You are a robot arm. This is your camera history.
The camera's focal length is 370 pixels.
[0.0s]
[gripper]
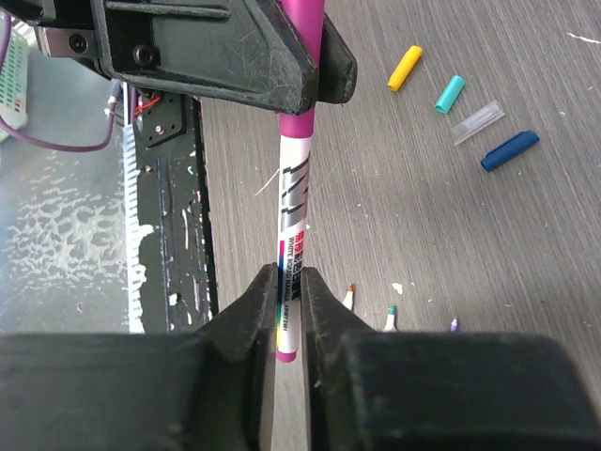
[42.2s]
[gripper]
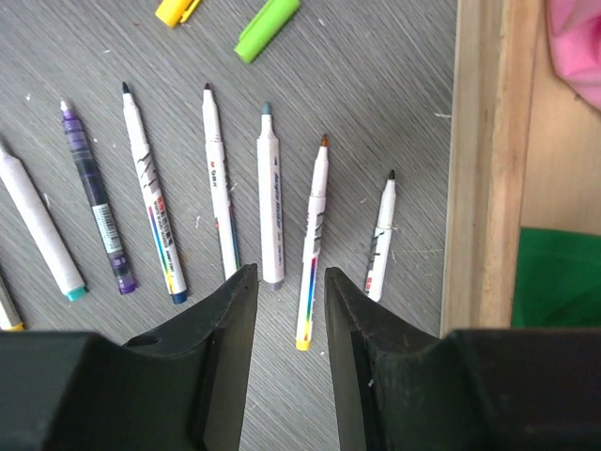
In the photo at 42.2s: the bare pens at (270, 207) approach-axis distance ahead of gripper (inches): 2.7
